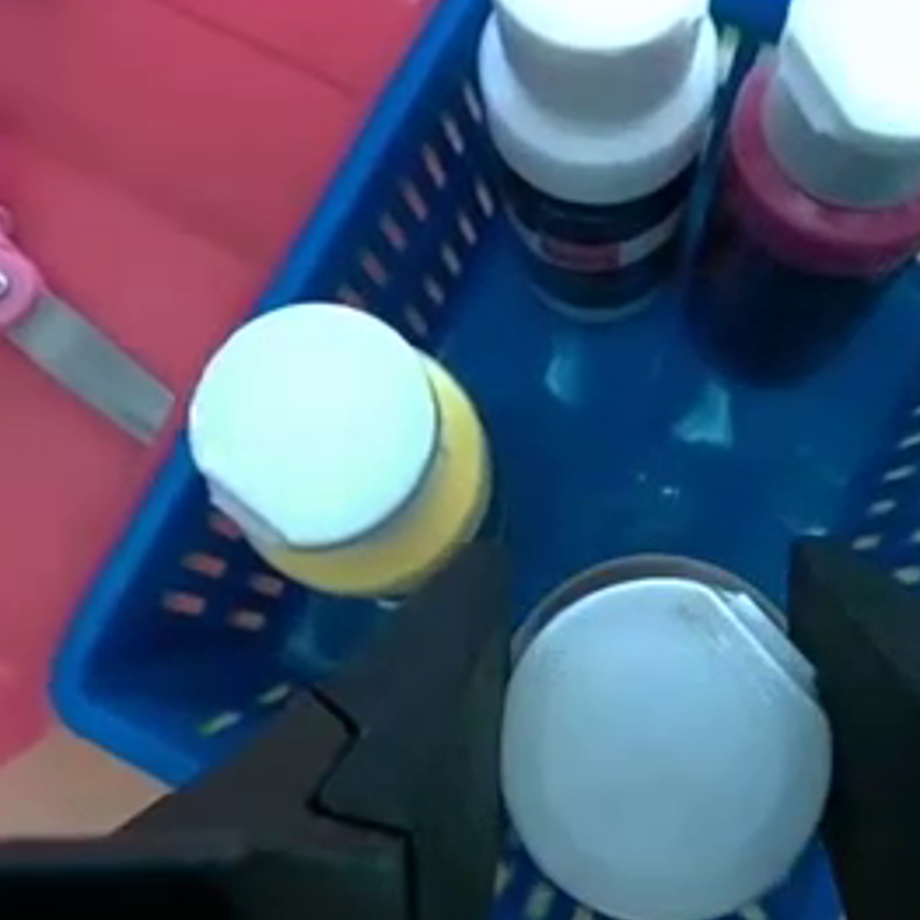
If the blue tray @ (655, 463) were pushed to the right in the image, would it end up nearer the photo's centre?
no
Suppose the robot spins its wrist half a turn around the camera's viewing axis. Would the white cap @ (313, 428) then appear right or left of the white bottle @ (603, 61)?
right
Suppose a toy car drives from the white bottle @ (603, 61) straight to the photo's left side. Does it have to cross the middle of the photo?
yes
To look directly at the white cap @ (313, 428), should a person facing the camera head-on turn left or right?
right
